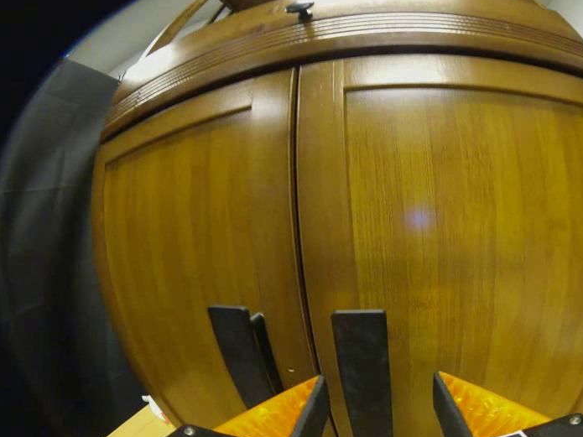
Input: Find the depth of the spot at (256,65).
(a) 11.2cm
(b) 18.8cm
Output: b
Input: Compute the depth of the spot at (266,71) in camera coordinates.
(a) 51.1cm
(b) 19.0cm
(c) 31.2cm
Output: b
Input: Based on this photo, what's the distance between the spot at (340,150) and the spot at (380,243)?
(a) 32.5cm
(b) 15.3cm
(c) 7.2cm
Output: c
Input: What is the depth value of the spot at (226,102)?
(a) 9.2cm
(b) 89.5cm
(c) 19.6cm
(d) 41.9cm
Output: c
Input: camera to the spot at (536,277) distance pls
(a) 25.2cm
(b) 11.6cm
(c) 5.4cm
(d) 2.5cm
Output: b
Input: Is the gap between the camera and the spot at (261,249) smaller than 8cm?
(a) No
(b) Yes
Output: a
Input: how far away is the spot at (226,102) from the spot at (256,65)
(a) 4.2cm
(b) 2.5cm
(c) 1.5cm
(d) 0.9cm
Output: a
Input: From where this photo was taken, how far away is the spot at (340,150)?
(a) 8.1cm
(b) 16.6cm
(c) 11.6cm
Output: b
